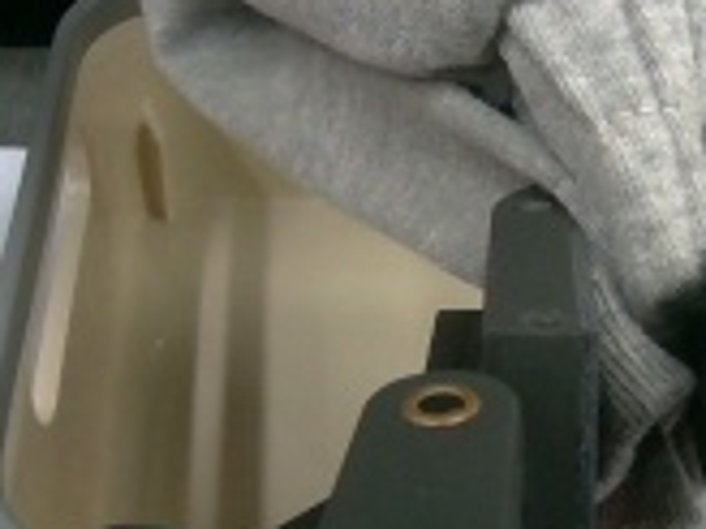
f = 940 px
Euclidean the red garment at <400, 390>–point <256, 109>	no red garment in view
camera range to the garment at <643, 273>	9.3 cm
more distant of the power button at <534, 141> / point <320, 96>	not in view
